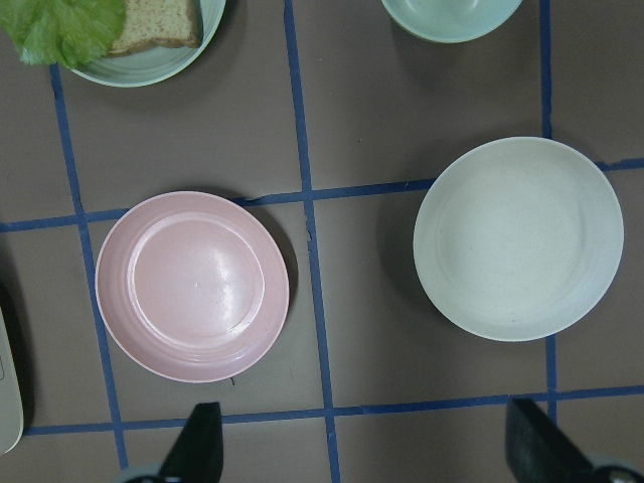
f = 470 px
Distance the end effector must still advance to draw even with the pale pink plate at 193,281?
13.6 inches
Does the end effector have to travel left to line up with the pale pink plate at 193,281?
Yes
